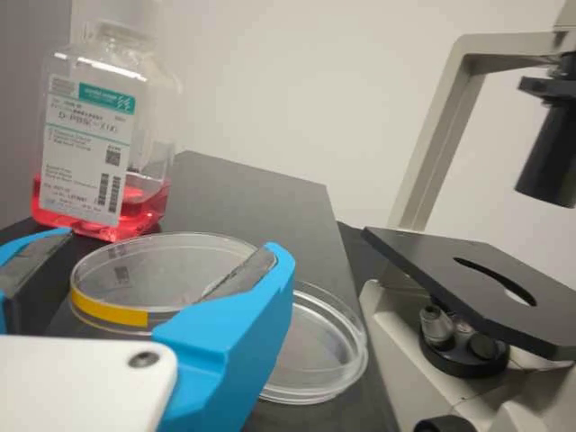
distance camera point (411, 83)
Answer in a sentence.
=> Seen from the camera, point (411, 83) lies at a depth of 97.3 centimeters.
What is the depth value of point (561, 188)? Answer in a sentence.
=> Seen from the camera, point (561, 188) lies at a depth of 30.2 centimeters.
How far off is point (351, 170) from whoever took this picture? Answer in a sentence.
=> The photo places point (351, 170) at a depth of 104.6 centimeters.
